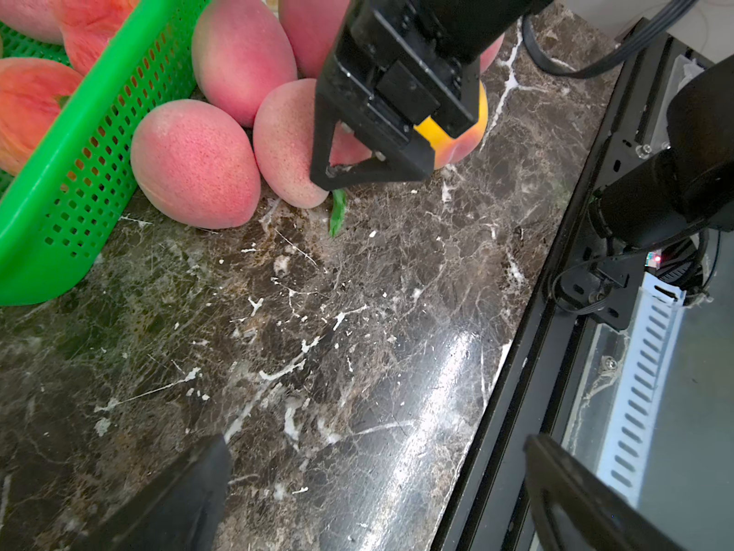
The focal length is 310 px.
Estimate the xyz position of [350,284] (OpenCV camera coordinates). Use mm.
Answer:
(-13, 7, 247)

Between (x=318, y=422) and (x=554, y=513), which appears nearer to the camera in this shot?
(x=554, y=513)

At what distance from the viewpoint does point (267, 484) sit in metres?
0.20

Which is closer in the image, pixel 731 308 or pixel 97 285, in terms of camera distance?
pixel 97 285

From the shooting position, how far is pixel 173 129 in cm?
18.1

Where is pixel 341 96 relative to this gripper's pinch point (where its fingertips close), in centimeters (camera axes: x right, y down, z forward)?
(-1.3, -11.9, 3.3)

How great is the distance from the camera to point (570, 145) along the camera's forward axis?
32.5cm

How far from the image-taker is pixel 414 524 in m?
0.21

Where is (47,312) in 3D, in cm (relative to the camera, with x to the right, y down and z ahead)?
(-21.3, 2.3, 21.2)

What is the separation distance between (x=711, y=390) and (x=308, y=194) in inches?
14.94

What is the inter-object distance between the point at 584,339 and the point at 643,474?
10.2 cm

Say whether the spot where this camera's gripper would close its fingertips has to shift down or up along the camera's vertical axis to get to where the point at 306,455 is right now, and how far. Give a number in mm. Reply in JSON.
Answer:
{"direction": "down", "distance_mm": 64}

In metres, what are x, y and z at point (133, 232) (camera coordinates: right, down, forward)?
(-0.174, -0.030, 0.234)

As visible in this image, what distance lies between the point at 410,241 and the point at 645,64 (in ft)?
1.30

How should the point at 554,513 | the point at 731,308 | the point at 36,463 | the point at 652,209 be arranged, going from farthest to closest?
the point at 731,308, the point at 652,209, the point at 36,463, the point at 554,513

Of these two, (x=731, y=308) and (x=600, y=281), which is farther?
(x=731, y=308)

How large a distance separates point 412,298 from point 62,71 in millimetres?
265

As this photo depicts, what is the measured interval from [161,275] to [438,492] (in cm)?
24.5

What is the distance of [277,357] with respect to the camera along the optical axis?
0.737 ft

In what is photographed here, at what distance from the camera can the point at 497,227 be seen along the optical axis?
0.28m

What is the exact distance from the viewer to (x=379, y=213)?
0.880 ft

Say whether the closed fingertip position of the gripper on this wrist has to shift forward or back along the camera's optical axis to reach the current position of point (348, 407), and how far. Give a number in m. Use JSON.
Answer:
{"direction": "forward", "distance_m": 0.127}

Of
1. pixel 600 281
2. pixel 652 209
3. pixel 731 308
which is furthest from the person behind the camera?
pixel 731 308

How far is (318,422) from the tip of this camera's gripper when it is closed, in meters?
0.14

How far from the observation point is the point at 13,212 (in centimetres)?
13.3

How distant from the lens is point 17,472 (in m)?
0.19

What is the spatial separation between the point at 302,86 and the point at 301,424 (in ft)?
0.70
